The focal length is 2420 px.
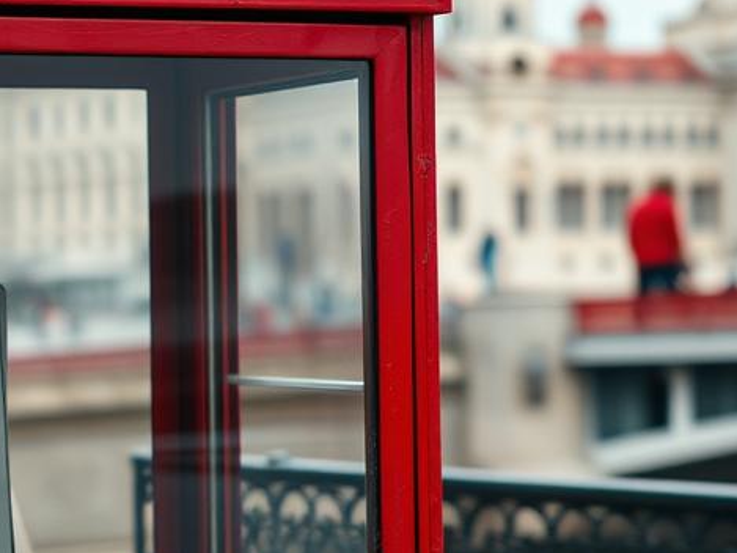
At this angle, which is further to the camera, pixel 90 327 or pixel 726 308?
pixel 726 308

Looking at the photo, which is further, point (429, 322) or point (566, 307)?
point (566, 307)

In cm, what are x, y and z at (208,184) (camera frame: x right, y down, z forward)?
(-25, -14, 379)

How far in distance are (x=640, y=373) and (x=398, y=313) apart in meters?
37.4

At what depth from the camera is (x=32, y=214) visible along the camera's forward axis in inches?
141

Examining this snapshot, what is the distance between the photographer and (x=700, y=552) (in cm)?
600

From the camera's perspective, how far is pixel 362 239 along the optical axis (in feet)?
11.2

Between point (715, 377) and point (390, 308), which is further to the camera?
point (715, 377)

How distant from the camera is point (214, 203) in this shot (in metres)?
3.79

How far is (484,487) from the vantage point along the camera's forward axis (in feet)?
21.1

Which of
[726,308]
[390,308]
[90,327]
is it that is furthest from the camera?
[726,308]

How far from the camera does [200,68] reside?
144 inches

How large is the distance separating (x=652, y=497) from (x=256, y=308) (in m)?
2.42

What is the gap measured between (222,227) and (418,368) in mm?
559

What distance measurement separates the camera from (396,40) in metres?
3.36

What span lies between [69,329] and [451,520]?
7.28 m

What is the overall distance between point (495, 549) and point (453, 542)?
0.51 ft

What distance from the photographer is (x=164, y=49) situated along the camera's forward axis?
323cm

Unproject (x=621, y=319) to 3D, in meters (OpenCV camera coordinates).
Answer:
(4.06, 0.69, 39.50)

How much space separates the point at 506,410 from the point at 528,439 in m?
0.57

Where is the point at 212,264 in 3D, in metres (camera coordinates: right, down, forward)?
(-0.25, -0.02, 3.84)

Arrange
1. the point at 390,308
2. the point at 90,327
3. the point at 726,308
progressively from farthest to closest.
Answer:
the point at 726,308 → the point at 90,327 → the point at 390,308

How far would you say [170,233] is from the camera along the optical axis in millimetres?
3827
